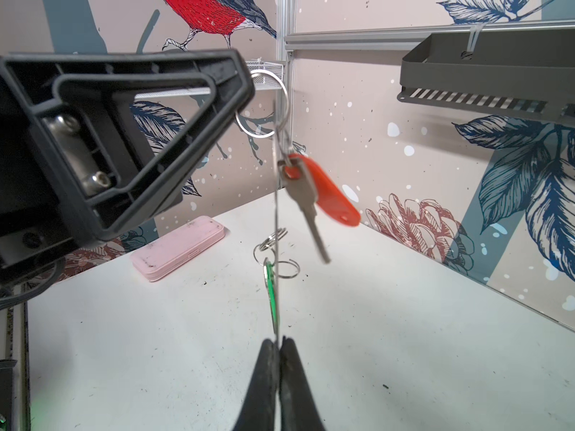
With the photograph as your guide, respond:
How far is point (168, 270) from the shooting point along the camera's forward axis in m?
0.506

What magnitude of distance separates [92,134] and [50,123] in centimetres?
1.2

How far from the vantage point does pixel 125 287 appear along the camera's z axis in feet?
1.567

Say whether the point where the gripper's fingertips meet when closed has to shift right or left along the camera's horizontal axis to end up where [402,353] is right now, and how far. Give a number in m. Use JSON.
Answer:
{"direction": "right", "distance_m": 0.189}

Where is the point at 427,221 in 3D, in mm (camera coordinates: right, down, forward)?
(343, 13, 609)

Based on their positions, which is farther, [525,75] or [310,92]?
[310,92]

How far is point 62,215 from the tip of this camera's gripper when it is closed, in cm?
9.7

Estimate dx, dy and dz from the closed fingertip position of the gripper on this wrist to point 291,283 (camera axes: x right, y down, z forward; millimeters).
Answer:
(12, 83, 410)

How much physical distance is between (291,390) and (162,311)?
452 mm

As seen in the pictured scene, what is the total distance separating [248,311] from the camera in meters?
0.448

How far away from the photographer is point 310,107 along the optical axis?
0.748m

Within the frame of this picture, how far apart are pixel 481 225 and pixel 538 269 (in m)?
0.115

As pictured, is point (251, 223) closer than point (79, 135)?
No

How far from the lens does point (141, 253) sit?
516 mm

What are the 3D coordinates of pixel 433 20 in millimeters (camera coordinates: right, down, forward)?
(284, -358, 479)

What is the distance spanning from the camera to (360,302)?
1.562ft

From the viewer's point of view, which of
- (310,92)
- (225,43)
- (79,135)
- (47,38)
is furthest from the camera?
(310,92)

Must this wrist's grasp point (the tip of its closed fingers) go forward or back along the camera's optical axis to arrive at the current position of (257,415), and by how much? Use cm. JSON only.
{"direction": "back", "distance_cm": 3.4}

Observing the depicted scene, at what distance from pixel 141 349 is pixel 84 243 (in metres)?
0.374

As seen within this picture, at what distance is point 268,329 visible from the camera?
1.384 ft

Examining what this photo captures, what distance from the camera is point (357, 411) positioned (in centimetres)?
33.2

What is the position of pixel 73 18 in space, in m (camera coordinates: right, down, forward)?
(-0.379, -0.326, 0.409)

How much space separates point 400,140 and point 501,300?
37.5 cm

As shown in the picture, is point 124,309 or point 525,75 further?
point 124,309

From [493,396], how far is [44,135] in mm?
536

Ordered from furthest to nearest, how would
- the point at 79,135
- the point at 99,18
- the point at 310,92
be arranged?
the point at 310,92
the point at 99,18
the point at 79,135

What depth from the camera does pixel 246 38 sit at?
63.5cm
